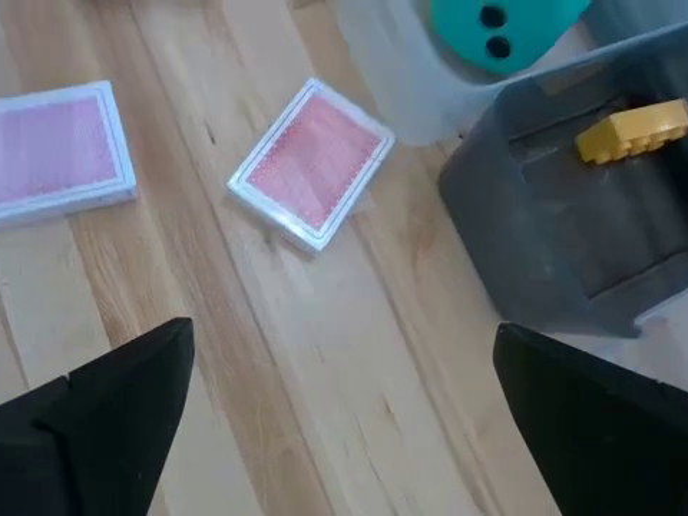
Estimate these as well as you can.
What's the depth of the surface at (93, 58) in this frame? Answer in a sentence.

In camera coordinates, the surface at (93, 58) has a depth of 27.3 cm.

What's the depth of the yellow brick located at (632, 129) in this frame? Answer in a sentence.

In camera coordinates, the yellow brick located at (632, 129) has a depth of 32.0 cm.

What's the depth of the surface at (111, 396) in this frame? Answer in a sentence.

In camera coordinates, the surface at (111, 396) has a depth of 6.7 cm.

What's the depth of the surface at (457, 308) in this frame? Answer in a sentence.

In camera coordinates, the surface at (457, 308) has a depth of 30.0 cm.

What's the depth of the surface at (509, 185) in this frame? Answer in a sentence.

In camera coordinates, the surface at (509, 185) has a depth of 24.4 cm.

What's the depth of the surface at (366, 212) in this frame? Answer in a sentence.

In camera coordinates, the surface at (366, 212) has a depth of 29.9 cm.

